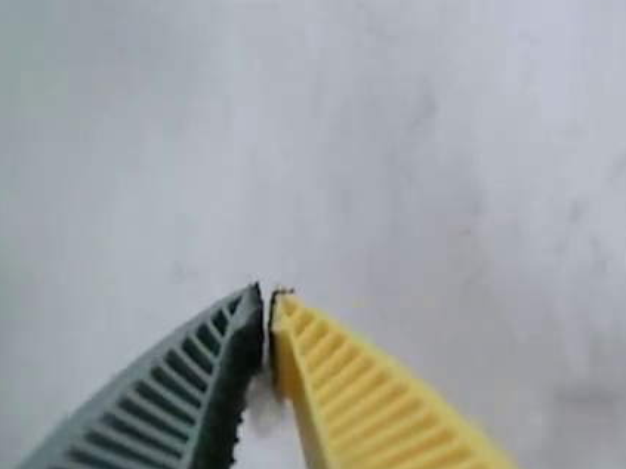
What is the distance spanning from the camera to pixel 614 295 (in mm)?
225

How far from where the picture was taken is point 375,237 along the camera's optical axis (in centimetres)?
22.1

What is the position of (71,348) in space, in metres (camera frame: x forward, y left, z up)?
(0.216, 0.077, -0.036)

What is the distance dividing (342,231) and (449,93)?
0.192ft

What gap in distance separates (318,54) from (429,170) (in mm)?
54

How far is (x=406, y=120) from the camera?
22.1cm

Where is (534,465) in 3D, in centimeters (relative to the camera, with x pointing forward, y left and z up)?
(22.4, -7.2, -7.5)

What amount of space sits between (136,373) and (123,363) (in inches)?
4.73

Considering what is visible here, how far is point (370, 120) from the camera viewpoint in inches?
8.67

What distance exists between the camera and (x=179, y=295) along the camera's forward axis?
0.22 metres

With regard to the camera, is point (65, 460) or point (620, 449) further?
point (620, 449)

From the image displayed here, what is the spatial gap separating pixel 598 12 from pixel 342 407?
0.18 meters

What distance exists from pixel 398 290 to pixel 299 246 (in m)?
0.04

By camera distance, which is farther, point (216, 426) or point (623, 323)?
point (623, 323)

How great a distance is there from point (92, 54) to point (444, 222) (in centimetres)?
12.9

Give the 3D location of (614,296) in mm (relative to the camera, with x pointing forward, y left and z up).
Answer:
(225, -100, -20)

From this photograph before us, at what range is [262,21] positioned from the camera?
21.9 cm

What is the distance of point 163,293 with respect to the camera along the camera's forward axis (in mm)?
217

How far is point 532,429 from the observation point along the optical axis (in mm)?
224

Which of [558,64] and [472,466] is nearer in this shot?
[472,466]

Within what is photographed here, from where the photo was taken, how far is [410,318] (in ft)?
0.73
